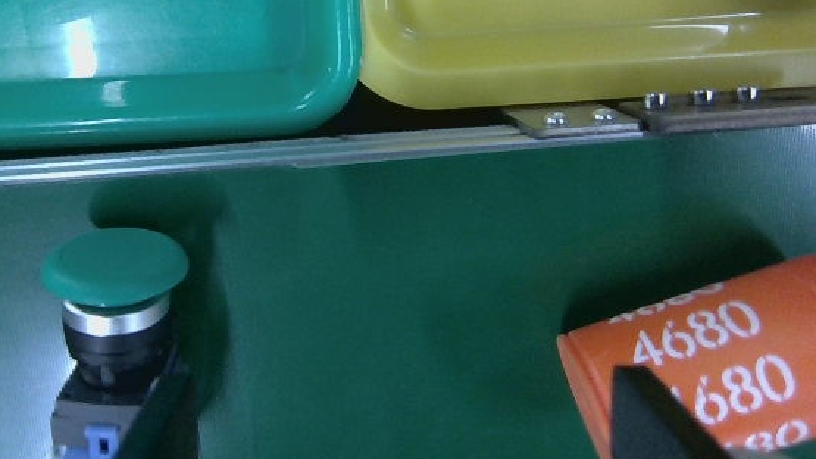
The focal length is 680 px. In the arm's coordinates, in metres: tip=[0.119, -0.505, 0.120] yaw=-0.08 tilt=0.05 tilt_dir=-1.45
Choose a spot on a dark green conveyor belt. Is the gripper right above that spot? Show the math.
Dark green conveyor belt: at (375, 271)
Going straight down, the gripper lands at: (379, 262)
Gap right in the image ~ -0.002 m
Gap up in the image ~ -0.003 m
Image right, in the arm's axes = (cos(yaw), sin(yaw)) = (cos(-0.08), sin(-0.08)) = (0.997, -0.080)
Image up, in the arm's axes = (-sin(yaw), cos(yaw)) = (0.080, 0.997)
Move = gap right * image right + gap up * image up = -0.002 * (0.997, -0.080) + (-0.003) * (0.080, 0.997) = (-0.002, -0.003) m
Goal = tip + move = (0.119, -0.505) + (-0.002, -0.003) = (0.117, -0.508) m
Length of the move = sqrt((-0.002)**2 + (-0.003)**2) = 0.004 m
Lined up (within 0.02 m)? 0.004 < 0.02, so yes
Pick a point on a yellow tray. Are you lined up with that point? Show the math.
Yellow tray: at (581, 50)
Going straight down, the gripper lands at: (379, 262)
Gap right in the image ~ 0.073 m
Gap up in the image ~ 0.073 m
Image right, in the arm's axes = (cos(yaw), sin(yaw)) = (cos(-0.08), sin(-0.08)) = (0.997, -0.080)
Image up, in the arm's axes = (-sin(yaw), cos(yaw)) = (0.080, 0.997)
Move = gap right * image right + gap up * image up = 0.073 * (0.997, -0.080) + 0.073 * (0.080, 0.997) = (0.079, 0.067) m
Goal = tip + move = (0.119, -0.505) + (0.079, 0.067) = (0.198, -0.438) m
Length of the move = sqrt(0.079**2 + 0.067**2) = 0.104 m
Lined up (within 0.02 m)? 0.104 >= 0.02, so no
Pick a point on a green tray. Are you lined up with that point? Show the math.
Green tray: at (22, 100)
Going straight down, the gripper lands at: (379, 262)
Gap right in the image ~ -0.130 m
Gap up in the image ~ 0.060 m
Image right, in the arm's axes = (cos(yaw), sin(yaw)) = (cos(-0.08), sin(-0.08)) = (0.997, -0.080)
Image up, in the arm's axes = (-sin(yaw), cos(yaw)) = (0.080, 0.997)
Move = gap right * image right + gap up * image up = -0.130 * (0.997, -0.080) + 0.060 * (0.080, 0.997) = (-0.125, 0.070) m
Goal = tip + move = (0.119, -0.505) + (-0.125, 0.070) = (-0.006, -0.435) m
Length of the move = sqrt((-0.125)**2 + 0.070**2) = 0.143 m
Lined up (within 0.02 m)? 0.143 >= 0.02, so no
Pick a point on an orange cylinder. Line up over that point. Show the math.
Orange cylinder: at (697, 352)
Going straight down, the gripper lands at: (379, 262)
Gap right in the image ~ 0.103 m
Gap up in the image ~ -0.025 m
Image right, in the arm's axes = (cos(yaw), sin(yaw)) = (cos(-0.08), sin(-0.08)) = (0.997, -0.080)
Image up, in the arm's axes = (-sin(yaw), cos(yaw)) = (0.080, 0.997)
Move = gap right * image right + gap up * image up = 0.103 * (0.997, -0.080) + (-0.025) * (0.080, 0.997) = (0.101, -0.033) m
Goal = tip + move = (0.119, -0.505) + (0.101, -0.033) = (0.220, -0.538) m
Length of the move = sqrt(0.101**2 + (-0.033)**2) = 0.106 m
Lined up before moving (within 0.02 m)? 0.106 >= 0.02, so no
